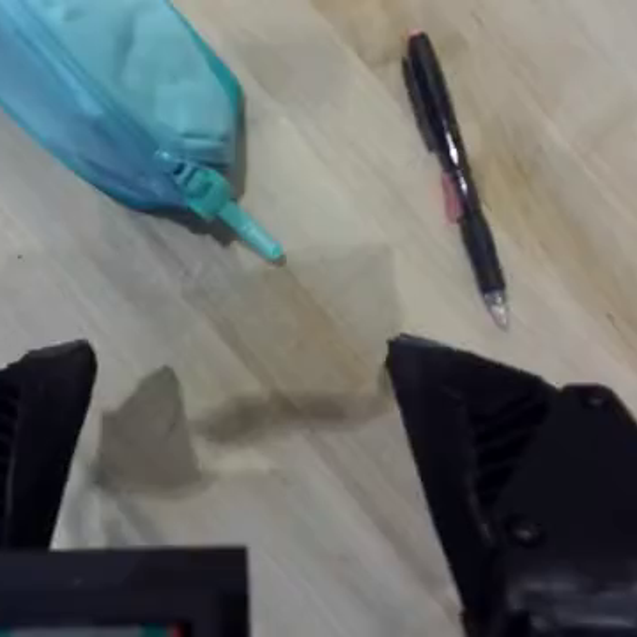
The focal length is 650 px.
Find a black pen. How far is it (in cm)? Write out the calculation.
Pixel: (429, 91)
Opposite edges: (411, 36), (499, 326)
Apparent span = √((499 - 411)² + (326 - 36)²) = 303 px
True span ≈ 14.3 cm
Depth = focal length · true span / apparent span = 650 · 14.3 / 303 = 30.7 cm
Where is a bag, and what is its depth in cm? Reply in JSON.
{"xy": [101, 71], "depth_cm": 23.0}
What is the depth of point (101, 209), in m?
0.313
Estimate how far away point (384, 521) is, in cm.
30.2
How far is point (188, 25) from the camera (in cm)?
27.6
